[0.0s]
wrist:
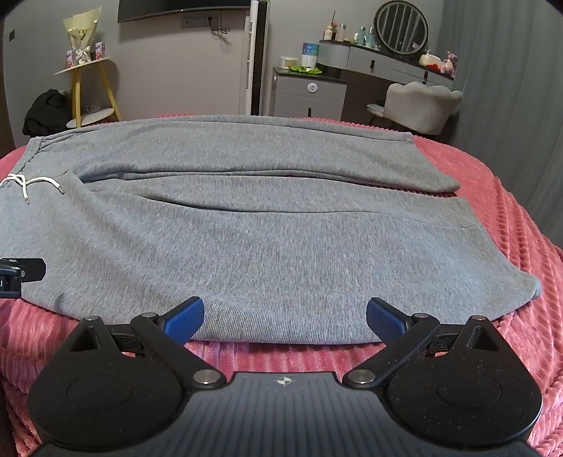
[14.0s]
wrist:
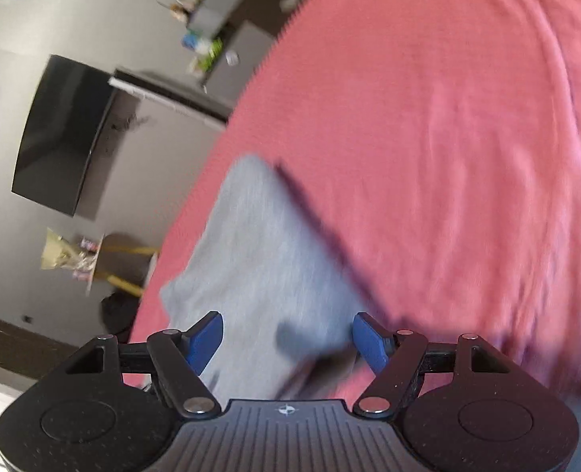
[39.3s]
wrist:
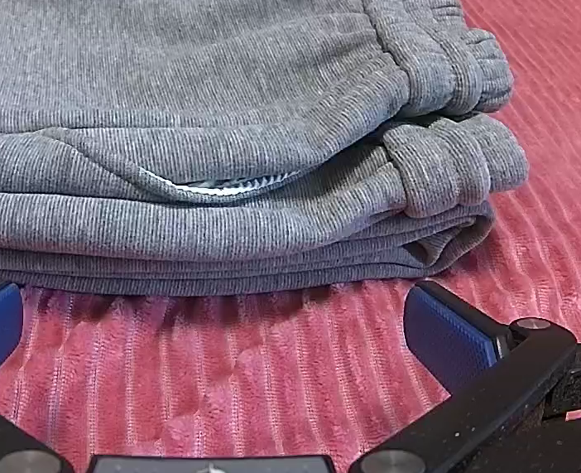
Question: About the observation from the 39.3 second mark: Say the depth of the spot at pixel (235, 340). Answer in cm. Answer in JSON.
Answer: {"estimate_cm": 21.4}

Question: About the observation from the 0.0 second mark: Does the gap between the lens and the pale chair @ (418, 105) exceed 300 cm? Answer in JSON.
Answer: {"estimate": false}

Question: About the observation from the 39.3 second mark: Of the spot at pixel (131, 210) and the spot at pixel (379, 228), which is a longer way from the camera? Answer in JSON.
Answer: {"estimate": "spot at pixel (379, 228)"}

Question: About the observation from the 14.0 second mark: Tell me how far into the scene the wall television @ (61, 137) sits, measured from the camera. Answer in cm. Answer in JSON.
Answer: {"estimate_cm": 134.6}

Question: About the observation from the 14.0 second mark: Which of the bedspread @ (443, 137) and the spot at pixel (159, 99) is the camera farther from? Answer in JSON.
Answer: {"estimate": "spot at pixel (159, 99)"}

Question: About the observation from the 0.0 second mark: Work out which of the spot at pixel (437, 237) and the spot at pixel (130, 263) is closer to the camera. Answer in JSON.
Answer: {"estimate": "spot at pixel (130, 263)"}

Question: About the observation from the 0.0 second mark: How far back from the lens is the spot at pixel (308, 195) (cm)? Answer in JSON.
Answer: {"estimate_cm": 35.7}

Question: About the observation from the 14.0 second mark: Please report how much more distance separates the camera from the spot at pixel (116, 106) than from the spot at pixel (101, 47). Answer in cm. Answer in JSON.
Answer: {"estimate_cm": 29.2}

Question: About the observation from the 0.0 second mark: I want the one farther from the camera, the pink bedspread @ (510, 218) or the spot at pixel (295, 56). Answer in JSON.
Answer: {"estimate": "spot at pixel (295, 56)"}

